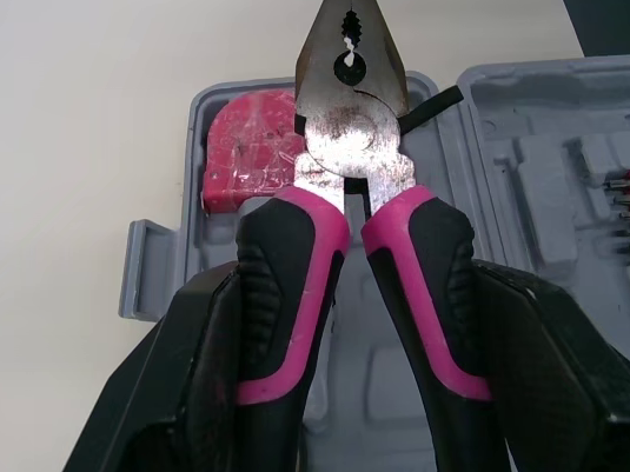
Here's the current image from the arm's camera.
Could you estimate how far the spot at pixel [363, 86] is from the camera?
Answer: approx. 10.8cm
The pliers at pixel [352, 160] is how far from the spot at pixel [363, 86]?
Answer: approx. 2.1cm
Please estimate how far the spot at pixel [285, 265] lies from the spot at pixel [247, 147].
Answer: approx. 13.6cm
